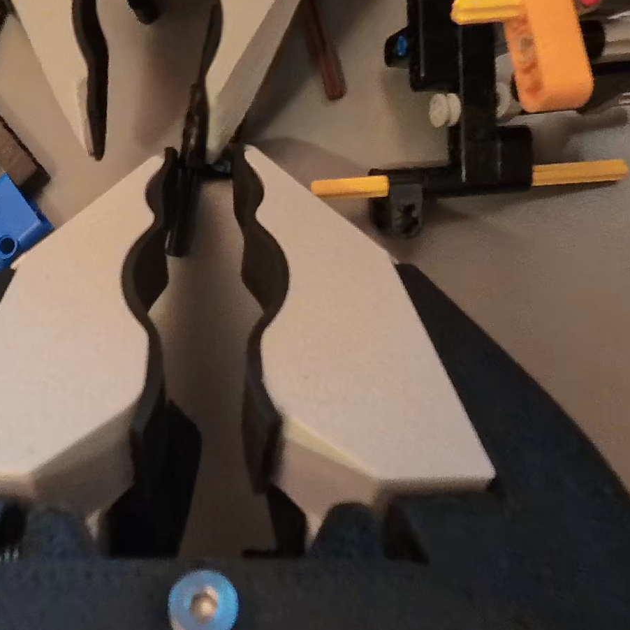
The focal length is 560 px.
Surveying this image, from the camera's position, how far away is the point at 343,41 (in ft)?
0.482

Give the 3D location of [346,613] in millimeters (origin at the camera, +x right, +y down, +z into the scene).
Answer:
(2, 25, 55)

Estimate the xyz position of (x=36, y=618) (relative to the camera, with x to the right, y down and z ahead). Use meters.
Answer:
(-0.024, 0.026, 0.050)

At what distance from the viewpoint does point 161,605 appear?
53 mm

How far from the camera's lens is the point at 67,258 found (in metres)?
0.089

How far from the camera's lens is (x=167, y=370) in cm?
14.7

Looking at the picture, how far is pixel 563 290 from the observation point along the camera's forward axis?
5.61 inches

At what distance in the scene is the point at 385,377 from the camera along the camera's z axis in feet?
0.265

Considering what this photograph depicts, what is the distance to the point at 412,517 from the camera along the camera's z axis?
67mm

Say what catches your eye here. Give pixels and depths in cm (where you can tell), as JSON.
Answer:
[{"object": "half-built lego model", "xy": [475, 53], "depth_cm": 12.1}, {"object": "thin black axle", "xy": [182, 220]}]

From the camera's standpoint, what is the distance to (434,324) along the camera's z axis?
0.090 metres
